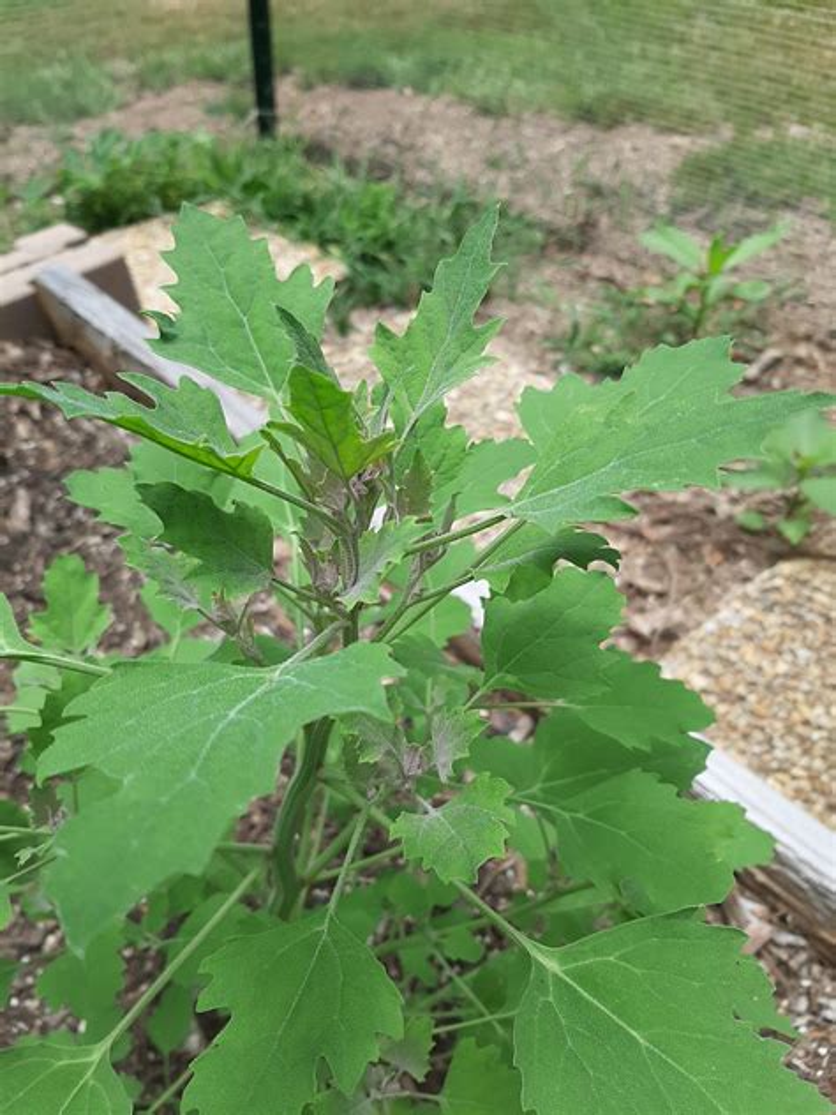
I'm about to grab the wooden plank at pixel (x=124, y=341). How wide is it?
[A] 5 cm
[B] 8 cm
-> B
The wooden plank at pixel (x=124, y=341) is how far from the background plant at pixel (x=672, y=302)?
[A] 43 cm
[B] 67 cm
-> B
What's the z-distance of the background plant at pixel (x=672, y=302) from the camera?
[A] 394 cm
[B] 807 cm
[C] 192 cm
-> C
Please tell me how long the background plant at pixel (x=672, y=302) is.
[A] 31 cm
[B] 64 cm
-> A
